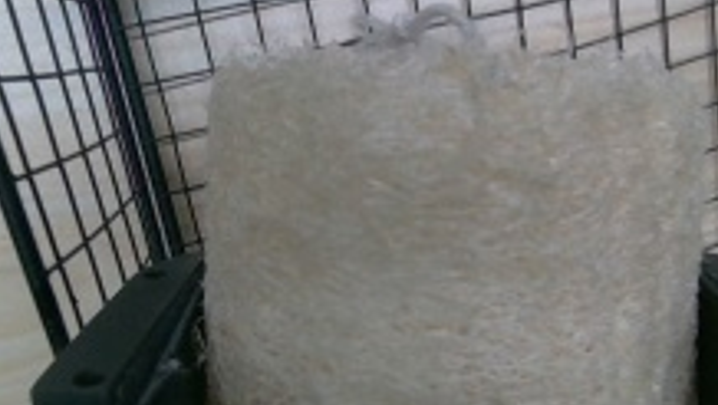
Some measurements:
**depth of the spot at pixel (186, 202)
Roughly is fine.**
~18 cm

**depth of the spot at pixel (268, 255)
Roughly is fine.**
~8 cm

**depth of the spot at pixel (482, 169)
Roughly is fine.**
~7 cm

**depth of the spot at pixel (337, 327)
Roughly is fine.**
~7 cm

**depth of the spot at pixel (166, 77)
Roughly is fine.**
~17 cm

